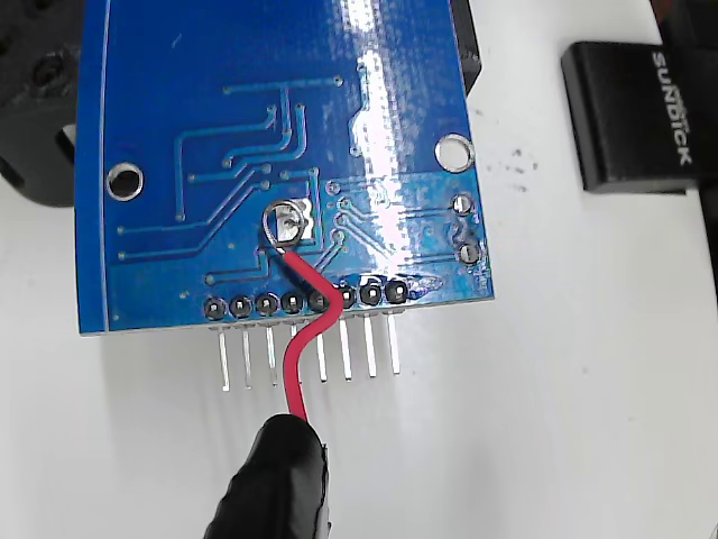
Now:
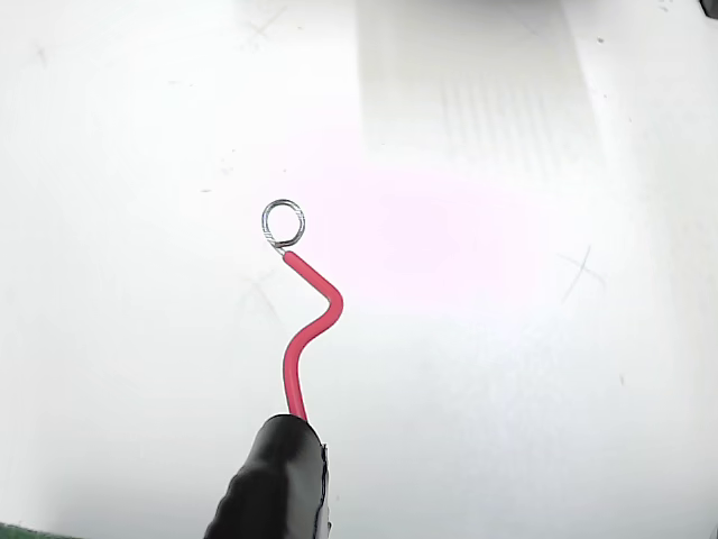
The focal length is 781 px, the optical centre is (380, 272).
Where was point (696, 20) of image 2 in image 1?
[569, 205]
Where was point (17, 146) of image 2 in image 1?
out of view
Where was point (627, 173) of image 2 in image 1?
[436, 490]
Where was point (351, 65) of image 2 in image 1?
[91, 348]
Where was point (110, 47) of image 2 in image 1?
out of view
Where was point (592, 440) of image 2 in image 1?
out of view
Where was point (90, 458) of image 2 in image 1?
out of view
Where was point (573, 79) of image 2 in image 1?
[376, 349]
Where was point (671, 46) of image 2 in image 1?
[524, 264]
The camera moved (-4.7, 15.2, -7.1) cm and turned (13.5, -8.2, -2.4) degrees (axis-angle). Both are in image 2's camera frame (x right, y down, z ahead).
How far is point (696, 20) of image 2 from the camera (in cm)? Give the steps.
Same point in image 1: (569, 205)
Lens distortion: too large to triangulate
Estimated depth ≈ 30.5 cm
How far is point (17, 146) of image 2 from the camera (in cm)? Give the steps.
Same point in image 1: out of view, so can't triangulate
Estimated depth ≈ 28.0 cm
